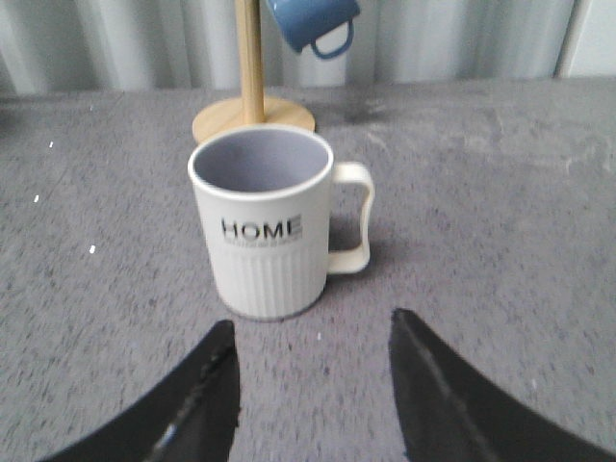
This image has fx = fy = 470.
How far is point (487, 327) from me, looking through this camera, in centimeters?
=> 28.8 cm.
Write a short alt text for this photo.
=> A white mug sits on a grey speckled surface in front of a wooden stand, with two dark gripper fingers in the foreground.
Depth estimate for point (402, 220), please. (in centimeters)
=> 37.6 cm.
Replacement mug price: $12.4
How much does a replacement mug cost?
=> A replacement mug costs $12.4.
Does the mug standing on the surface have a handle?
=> Yes, it has a handle on its right side.
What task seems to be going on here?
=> The gripper seems to be lining up to pick up a mug, perhaps to hang it on the wooden stand.
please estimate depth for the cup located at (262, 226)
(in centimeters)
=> 24.6 cm.
